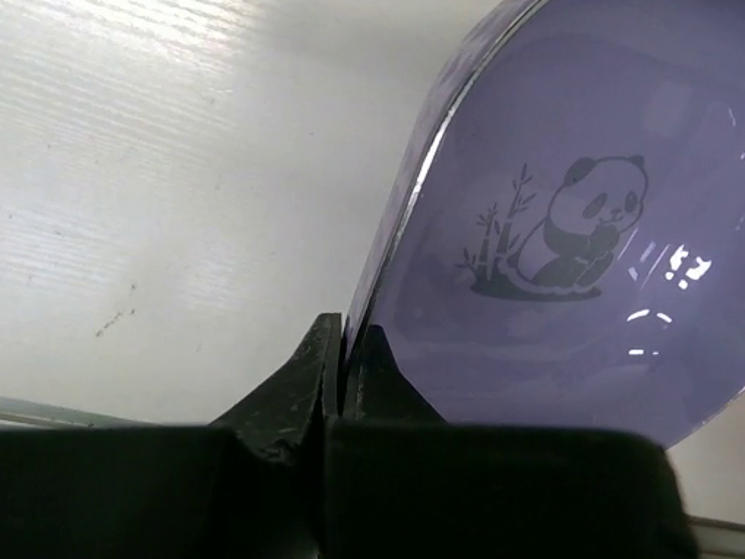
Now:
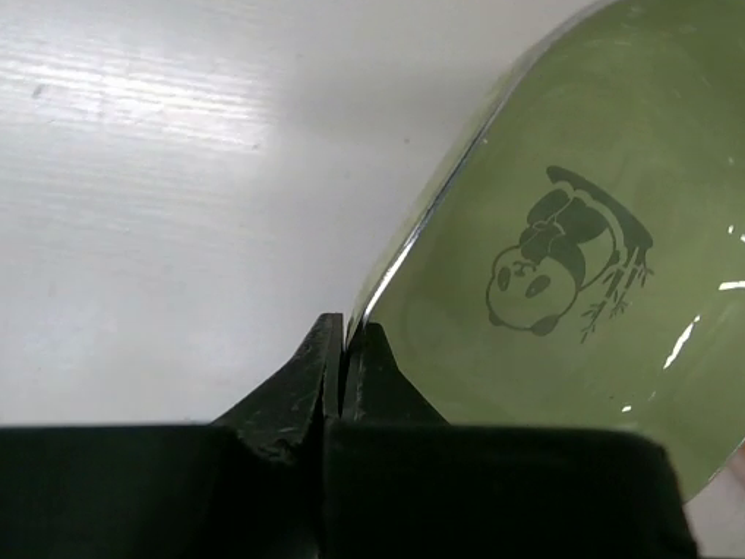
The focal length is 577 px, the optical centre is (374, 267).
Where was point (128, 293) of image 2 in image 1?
[298, 199]
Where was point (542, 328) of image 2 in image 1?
moved
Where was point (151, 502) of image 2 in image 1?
on the gripper
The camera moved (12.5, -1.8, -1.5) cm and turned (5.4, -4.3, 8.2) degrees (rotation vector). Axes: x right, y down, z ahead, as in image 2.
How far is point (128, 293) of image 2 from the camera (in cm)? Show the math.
Same point in image 1: (298, 199)
Lens distortion: small
With the camera's turn undone = (298, 199) rotated by (-5.4, 4.3, -8.2) degrees = (337, 262)
Shift in x = 337 - 128 = 209 px
Pixels from centre = 337 - 374 = -37 px
Depth = (focal length * move right - pixels from centre * move ahead) / shift = (577 * 12.5 - (-37) * (-1.5)) / 209 = (7212.5 - 55.5) / 209 = 7157 / 209 = 34.2 cm
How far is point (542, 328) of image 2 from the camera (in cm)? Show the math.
Same point in image 1: it moved, so can't triangulate
Depth: about 19.4 cm
